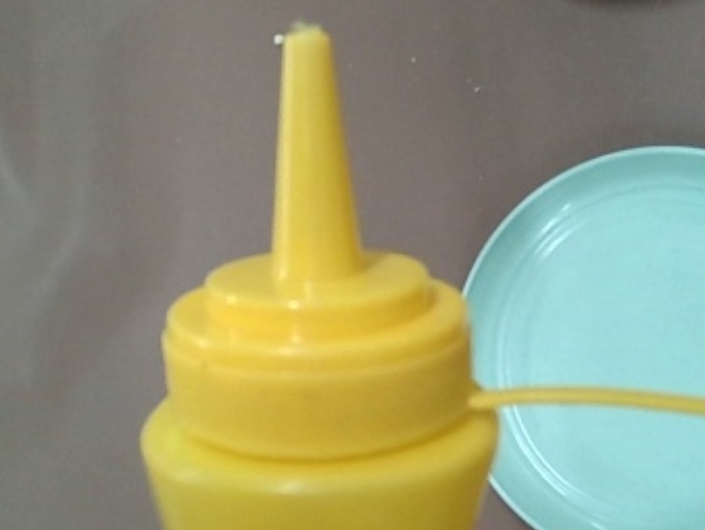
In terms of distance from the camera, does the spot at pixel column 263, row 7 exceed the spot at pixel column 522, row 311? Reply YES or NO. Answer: YES
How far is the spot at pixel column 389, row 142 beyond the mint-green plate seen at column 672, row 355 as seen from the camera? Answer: 11.8 cm
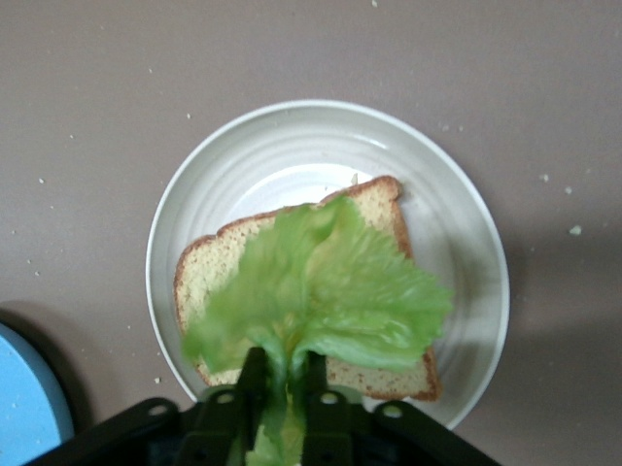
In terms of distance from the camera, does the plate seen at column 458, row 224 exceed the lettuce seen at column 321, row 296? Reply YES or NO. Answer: YES
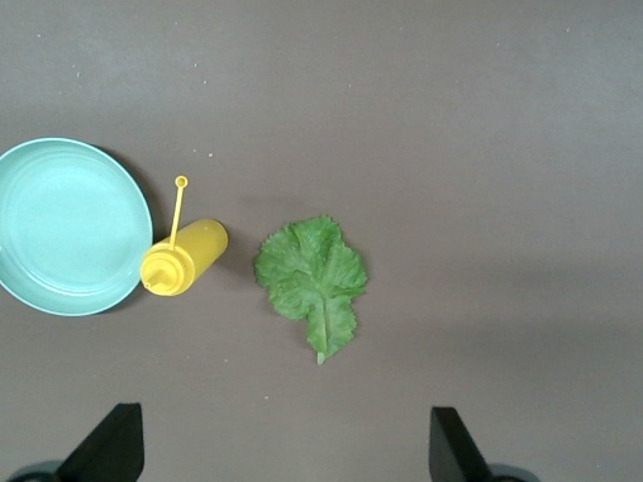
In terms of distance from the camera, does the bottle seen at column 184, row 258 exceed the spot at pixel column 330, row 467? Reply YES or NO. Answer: NO
